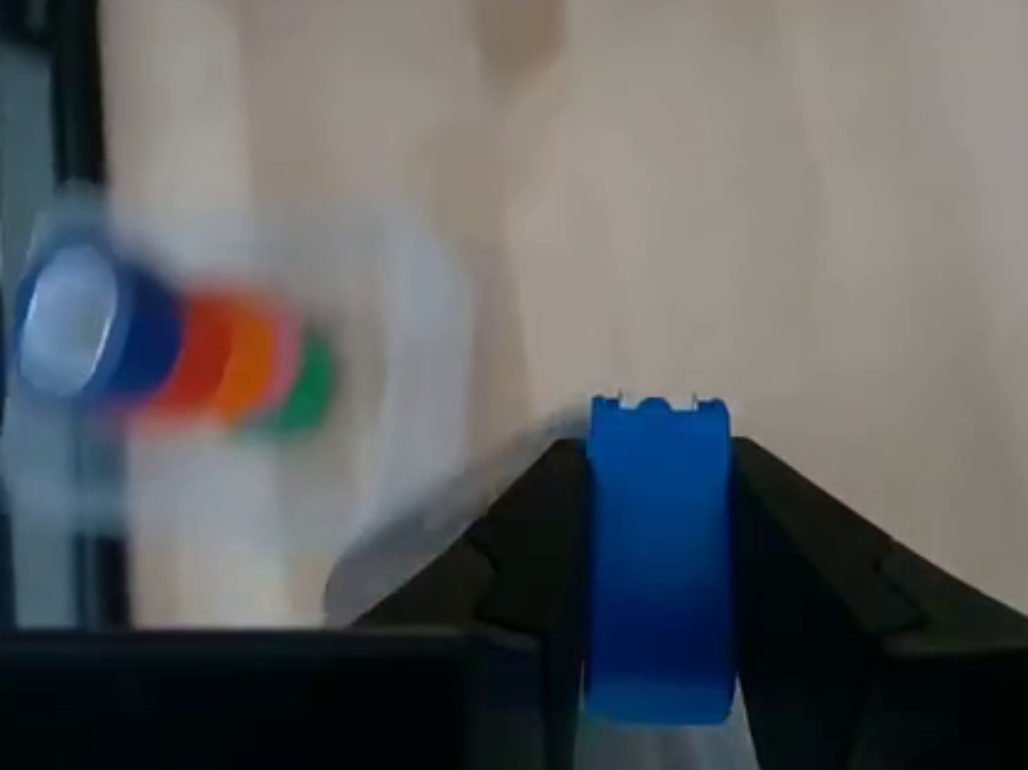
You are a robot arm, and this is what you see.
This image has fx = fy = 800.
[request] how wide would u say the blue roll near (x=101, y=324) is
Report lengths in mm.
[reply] ~60 mm.
